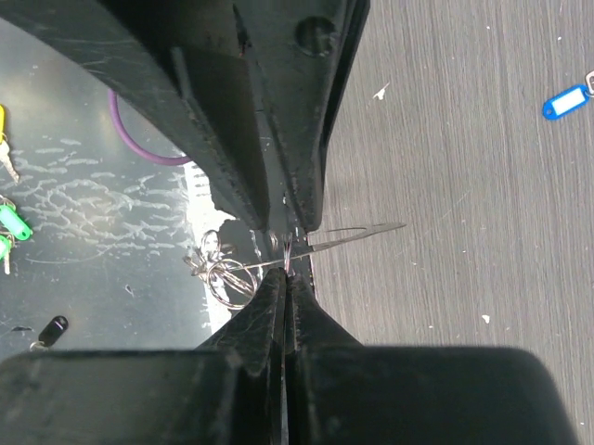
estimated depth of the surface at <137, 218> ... 46.9cm
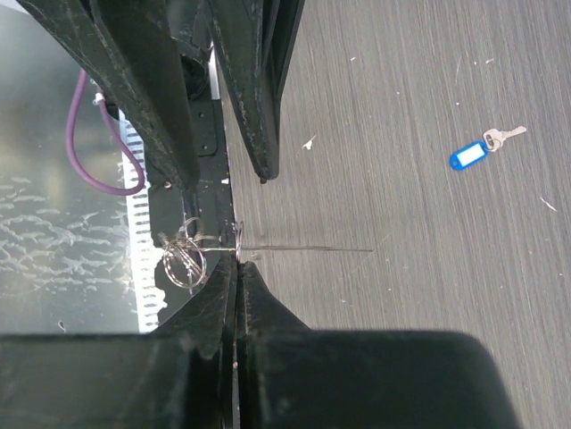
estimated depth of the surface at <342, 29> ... 48.9cm
